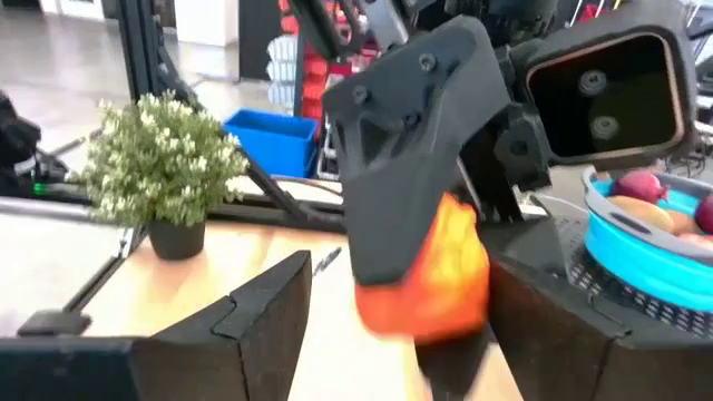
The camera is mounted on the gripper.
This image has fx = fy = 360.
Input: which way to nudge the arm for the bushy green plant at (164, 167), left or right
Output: Left.
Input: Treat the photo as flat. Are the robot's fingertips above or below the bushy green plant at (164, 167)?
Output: Below.
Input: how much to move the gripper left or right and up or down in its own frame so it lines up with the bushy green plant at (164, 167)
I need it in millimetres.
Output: Left by 229 mm, down by 49 mm.
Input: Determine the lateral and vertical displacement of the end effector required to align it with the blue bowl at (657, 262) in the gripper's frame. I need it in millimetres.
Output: Right by 252 mm, down by 103 mm.
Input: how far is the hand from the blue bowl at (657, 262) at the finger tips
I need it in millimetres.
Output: 326 mm.
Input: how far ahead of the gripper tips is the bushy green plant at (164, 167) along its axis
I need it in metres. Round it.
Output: 0.29 m.
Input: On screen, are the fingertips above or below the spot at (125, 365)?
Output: Above.
